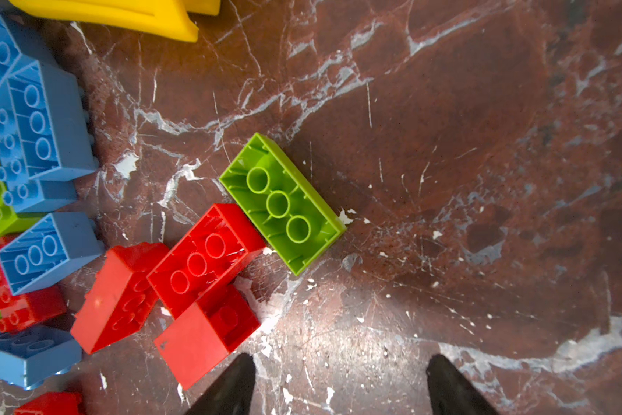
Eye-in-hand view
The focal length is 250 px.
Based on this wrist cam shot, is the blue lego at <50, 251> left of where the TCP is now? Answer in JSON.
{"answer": true}

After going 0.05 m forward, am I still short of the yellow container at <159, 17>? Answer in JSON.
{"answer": true}

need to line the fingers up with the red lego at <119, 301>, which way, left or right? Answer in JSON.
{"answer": "left"}

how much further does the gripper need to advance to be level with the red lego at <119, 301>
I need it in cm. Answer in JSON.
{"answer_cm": 4.8}

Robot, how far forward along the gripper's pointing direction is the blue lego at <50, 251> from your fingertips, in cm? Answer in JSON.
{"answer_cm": 7.9}

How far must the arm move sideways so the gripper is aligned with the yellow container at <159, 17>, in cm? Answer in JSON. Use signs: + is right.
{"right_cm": -8.9}

